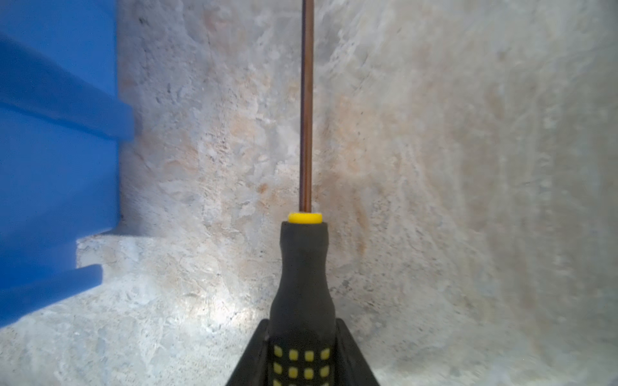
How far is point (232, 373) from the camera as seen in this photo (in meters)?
0.064

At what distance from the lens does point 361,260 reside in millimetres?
102

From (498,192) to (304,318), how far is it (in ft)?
0.325

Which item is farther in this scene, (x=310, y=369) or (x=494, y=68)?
(x=494, y=68)

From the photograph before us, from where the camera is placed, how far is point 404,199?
0.327 feet

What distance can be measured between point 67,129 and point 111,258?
0.060 m

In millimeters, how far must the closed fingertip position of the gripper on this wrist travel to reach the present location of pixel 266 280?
25

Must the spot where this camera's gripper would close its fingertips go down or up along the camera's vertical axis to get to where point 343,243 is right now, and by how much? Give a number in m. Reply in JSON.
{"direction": "up", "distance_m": 0.031}

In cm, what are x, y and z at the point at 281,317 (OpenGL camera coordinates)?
(-0.7, -3.9, -7.6)

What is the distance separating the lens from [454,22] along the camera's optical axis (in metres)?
0.095

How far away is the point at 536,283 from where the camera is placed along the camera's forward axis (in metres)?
0.098

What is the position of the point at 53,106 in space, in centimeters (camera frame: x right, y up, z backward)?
(-8.0, 2.8, -7.0)

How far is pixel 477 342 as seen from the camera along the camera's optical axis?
3.97 inches

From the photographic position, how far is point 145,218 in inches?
4.23

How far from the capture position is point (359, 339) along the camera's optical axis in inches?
4.09

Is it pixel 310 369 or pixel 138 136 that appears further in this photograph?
pixel 138 136

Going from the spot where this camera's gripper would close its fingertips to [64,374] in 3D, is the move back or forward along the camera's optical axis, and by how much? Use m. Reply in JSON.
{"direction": "forward", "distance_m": 0.018}

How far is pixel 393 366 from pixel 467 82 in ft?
0.415

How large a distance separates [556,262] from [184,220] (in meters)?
0.173

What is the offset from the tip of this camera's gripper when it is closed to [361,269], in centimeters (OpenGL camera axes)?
(2.7, 2.0, -0.7)

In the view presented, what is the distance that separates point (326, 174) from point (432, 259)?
0.061m

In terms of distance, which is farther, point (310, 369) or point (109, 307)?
point (109, 307)

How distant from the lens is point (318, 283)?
0.262 feet

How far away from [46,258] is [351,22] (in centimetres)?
14.5

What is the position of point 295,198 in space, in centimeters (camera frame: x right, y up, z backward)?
(-0.4, 0.0, -10.2)
